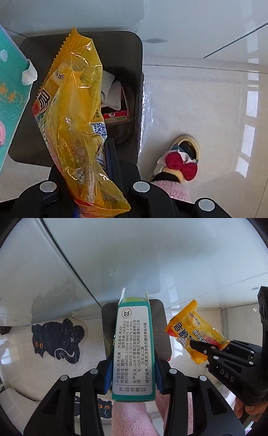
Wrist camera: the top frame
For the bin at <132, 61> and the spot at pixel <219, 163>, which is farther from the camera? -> It's the spot at pixel <219, 163>.
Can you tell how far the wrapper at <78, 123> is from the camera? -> About 8.2 centimeters from the camera.
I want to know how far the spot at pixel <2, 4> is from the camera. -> 17.6 centimeters from the camera.
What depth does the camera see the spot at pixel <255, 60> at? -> Around 52.9 centimeters.
